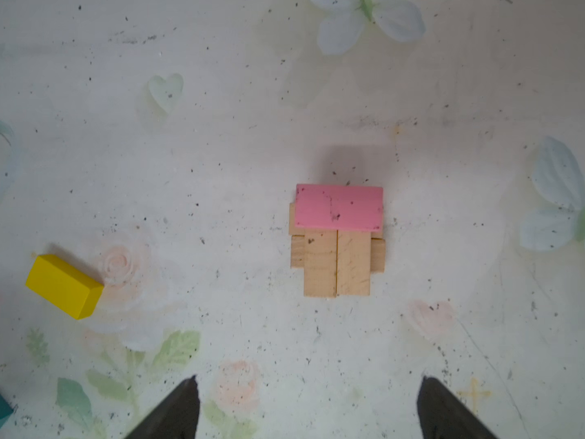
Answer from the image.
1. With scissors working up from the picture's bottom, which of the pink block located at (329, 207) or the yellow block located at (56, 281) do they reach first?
the yellow block
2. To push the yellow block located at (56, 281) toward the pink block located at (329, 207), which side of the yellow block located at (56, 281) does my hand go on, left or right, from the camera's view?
left
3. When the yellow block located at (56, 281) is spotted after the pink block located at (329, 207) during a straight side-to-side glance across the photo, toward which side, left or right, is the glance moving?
left
